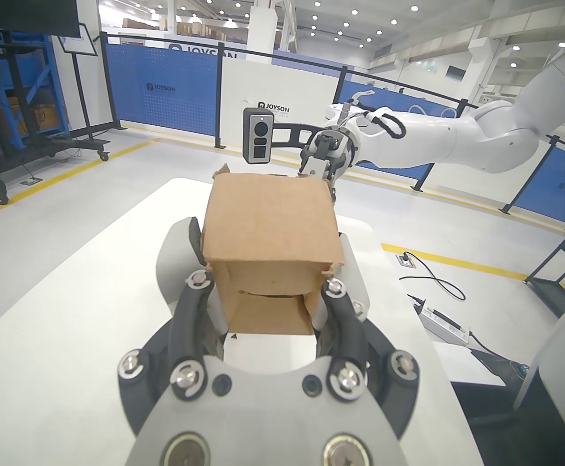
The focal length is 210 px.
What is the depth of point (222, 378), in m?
0.061
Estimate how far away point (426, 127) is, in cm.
29.2
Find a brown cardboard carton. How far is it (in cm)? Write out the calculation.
Pixel: (271, 245)
Endpoints: (202, 249), (343, 260)
Size in the image = sqrt((343 - 202)**2 + (260 - 249)**2) = 141 px
Physical size ~ 6.4 cm
Depth = focal length * physical size / size in the image = 210 * 6.4 / 141 = 9.5 cm
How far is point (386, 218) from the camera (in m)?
2.118
